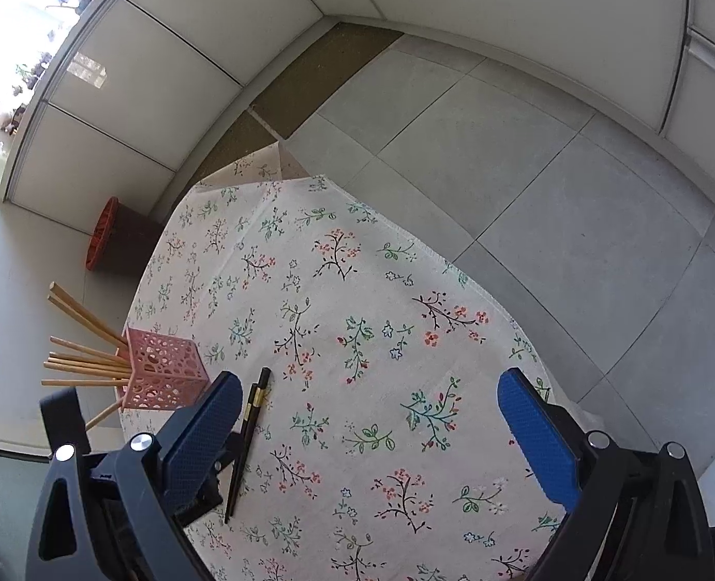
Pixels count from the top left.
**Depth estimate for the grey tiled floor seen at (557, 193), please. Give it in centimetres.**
43 centimetres

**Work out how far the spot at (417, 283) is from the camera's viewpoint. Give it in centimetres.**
26 centimetres

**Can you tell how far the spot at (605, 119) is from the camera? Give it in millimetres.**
393 millimetres

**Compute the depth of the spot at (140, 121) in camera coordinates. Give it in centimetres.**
78 centimetres

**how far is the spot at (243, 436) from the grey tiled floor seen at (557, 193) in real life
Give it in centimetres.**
56 centimetres

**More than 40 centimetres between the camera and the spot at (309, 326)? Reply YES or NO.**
NO

